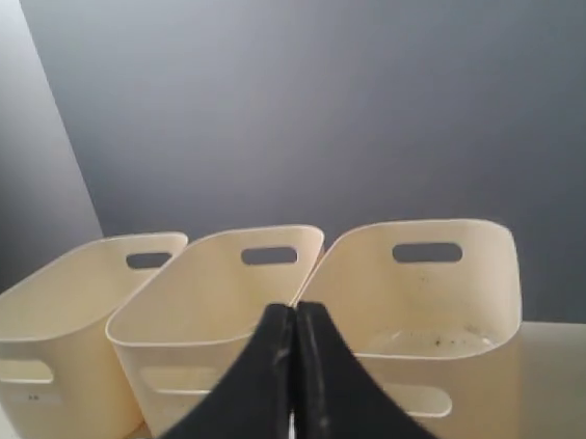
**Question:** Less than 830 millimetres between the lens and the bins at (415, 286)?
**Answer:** Yes.

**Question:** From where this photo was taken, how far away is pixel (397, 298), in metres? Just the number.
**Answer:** 0.607

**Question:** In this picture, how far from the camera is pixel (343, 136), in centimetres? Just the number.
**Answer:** 86.6

